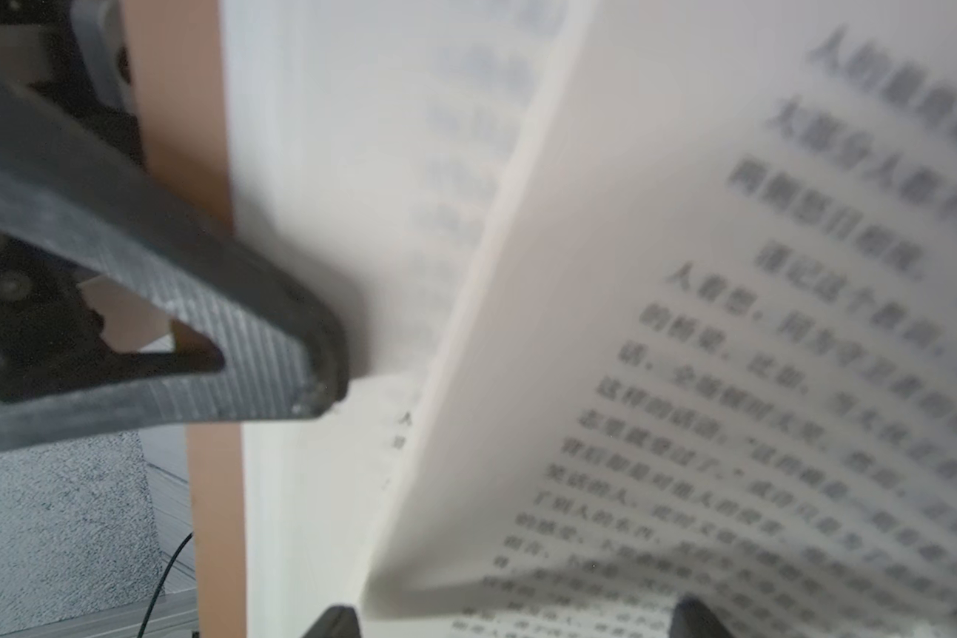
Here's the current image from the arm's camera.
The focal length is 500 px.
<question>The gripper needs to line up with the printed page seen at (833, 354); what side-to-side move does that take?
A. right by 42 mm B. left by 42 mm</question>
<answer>A</answer>
